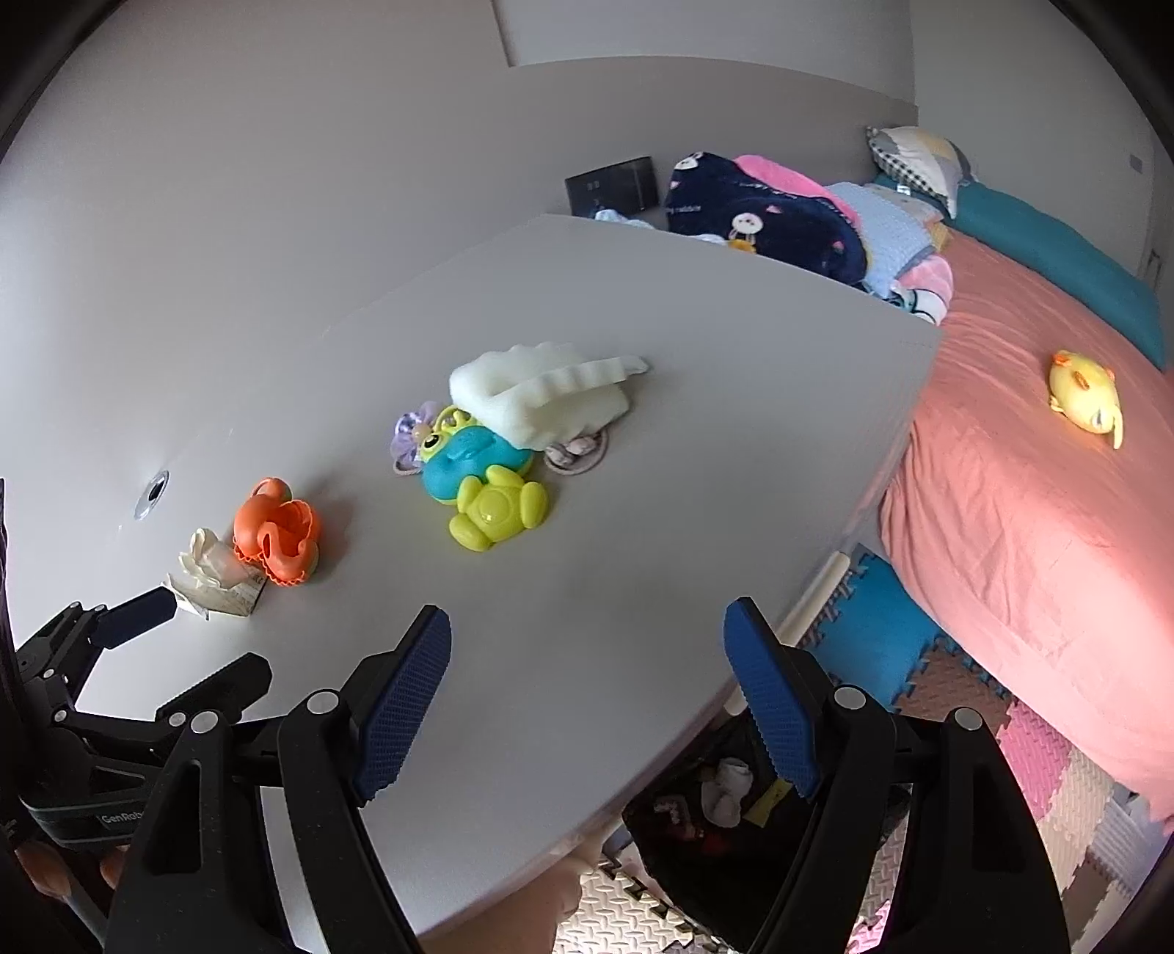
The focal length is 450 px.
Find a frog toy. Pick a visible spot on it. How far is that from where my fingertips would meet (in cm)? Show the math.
Where the fingertips would meet: at (590, 618), depth ≈ 12.9 cm
Frog toy: at (507, 505), depth ≈ 19.7 cm
Forward = object depth - fingertip depth = 19.7 - 12.9 = 6.8 cm
Right of the fingertips ≈ -3.6 cm
Down from the fingertips ≈ -3.1 cm
Straight-line distance = sqrt(forward^2 + right^2 + down^2) = sqrt(6.8^2 + (-3.6)^2 + (-3.1)^2) = 8.3 cm
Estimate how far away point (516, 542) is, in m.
0.202
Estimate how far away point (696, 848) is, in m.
0.595
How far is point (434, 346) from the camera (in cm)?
33.1
